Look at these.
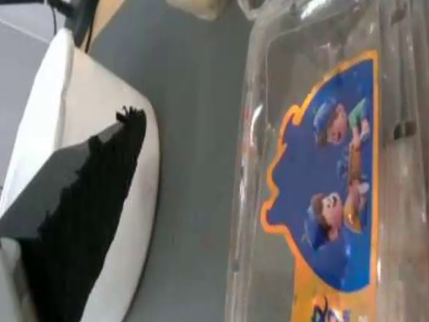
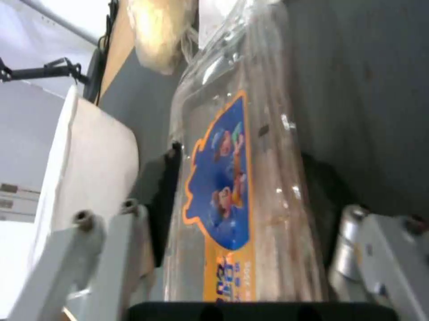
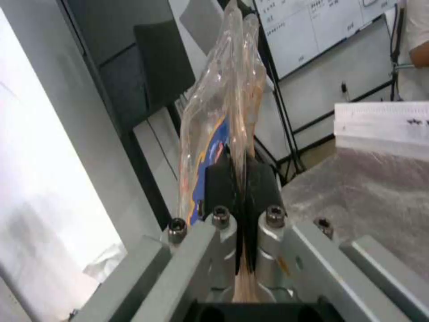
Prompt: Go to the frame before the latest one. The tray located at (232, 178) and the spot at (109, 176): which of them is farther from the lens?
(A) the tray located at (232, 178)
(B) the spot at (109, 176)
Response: B

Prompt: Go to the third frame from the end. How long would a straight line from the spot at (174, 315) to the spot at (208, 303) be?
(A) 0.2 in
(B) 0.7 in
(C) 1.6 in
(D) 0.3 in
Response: C

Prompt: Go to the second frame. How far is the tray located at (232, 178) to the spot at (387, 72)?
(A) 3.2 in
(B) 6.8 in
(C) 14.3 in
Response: A

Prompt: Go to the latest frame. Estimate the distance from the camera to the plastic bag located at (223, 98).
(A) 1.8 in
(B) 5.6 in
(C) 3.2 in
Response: B

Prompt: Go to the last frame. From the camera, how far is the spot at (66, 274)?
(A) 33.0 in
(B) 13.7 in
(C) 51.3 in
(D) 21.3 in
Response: A

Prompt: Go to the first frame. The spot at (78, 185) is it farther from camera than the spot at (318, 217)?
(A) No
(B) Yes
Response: A

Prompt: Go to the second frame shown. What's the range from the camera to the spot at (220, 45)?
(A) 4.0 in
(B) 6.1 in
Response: B

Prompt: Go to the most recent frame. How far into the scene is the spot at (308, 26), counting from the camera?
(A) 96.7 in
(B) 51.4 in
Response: A

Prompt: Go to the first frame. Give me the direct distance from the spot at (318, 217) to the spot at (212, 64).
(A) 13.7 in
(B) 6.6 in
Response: B

